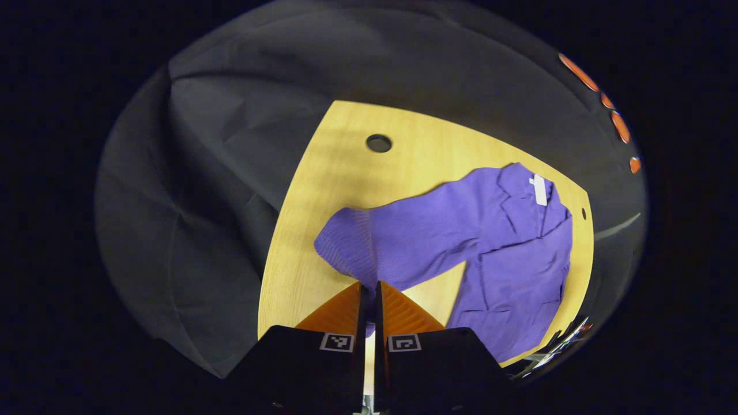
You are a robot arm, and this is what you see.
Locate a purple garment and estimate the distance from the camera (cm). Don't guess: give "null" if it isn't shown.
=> [507, 253], 28 centimetres
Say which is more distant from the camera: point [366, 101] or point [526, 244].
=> point [366, 101]
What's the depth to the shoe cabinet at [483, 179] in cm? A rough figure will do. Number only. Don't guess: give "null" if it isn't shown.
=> null
